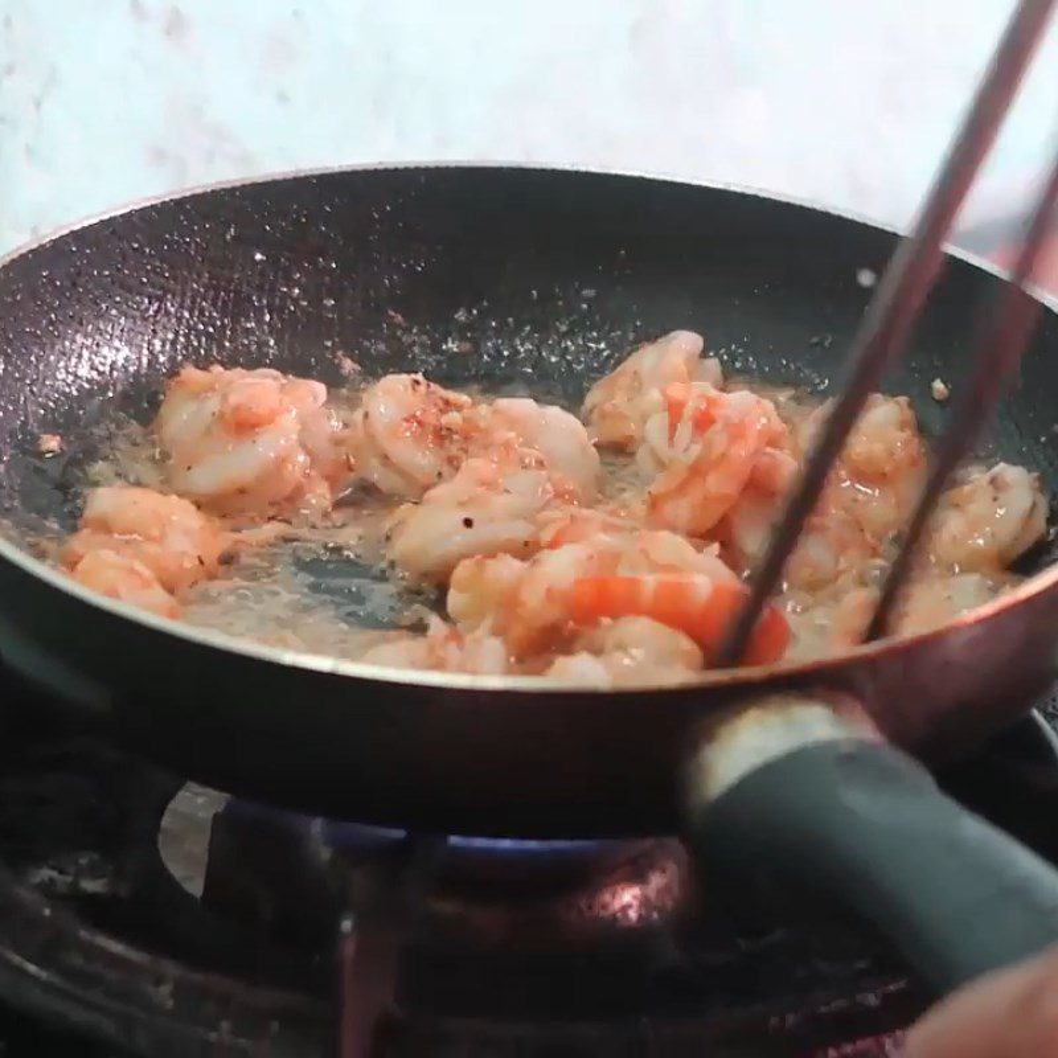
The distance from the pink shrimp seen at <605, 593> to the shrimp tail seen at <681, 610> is 2.0 centimeters.
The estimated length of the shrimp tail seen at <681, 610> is 4.6 centimeters.
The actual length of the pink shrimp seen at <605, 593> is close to 7.2 centimeters.
